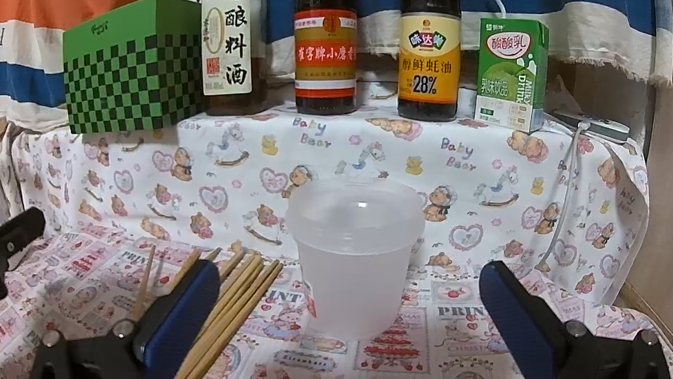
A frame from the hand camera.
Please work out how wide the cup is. about 7.2cm
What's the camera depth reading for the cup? about 17.2cm
